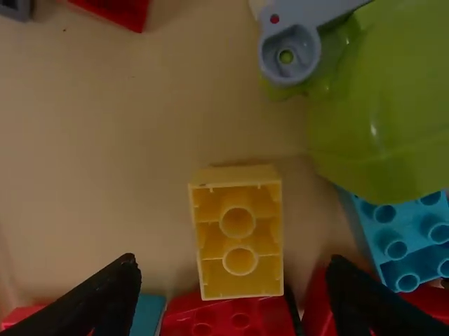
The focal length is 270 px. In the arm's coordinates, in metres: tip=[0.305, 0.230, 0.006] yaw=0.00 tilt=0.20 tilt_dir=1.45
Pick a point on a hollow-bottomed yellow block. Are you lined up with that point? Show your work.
Hollow-bottomed yellow block: pixel (236, 201)
Where the gripper would land: (231, 255)
Error right in the picture ≈ 0.002 m
Error up in the picture ≈ 0.022 m
Picture right, in the arm's axes = (cos(yaw), sin(yaw)) = (cos(0.00), sin(0.00)) = (1.000, 0.000)
Picture up, in the arm's axes = (-sin(yaw), cos(yaw)) = (0.000, 1.000)
Move = error right × picture right + error up × picture up = 0.002 × (1.000, 0.000) + 0.022 × (0.000, 1.000) = (0.002, 0.022) m
New position = tip + move = (0.305, 0.230) + (0.002, 0.022) = (0.307, 0.252) m
Distance to move = √(0.002² + 0.022²) = 0.022 m
Lined up (within 0.02 m)? 0.022 ≥ 0.02, so no
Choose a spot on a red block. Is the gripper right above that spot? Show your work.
Red block: pixel (251, 316)
Where the gripper would land: (231, 255)
Error right in the picture ≈ 0.008 m
Error up in the picture ≈ -0.028 m
Picture right, in the arm's axes = (cos(yaw), sin(yaw)) = (cos(0.00), sin(0.00)) = (1.000, 0.000)
Picture up, in the arm's axes = (-sin(yaw), cos(yaw)) = (0.000, 1.000)
Move = error right × picture right + error up × picture up = 0.008 × (1.000, 0.000) + (-0.028) × (0.000, 1.000) = (0.008, -0.028) m
New position = tip + move = (0.305, 0.230) + (0.008, -0.028) = (0.313, 0.202) m
Distance to move = √(0.008² + (-0.028)²) = 0.029 m
Lined up (within 0.02 m)? 0.029 ≥ 0.02, so no
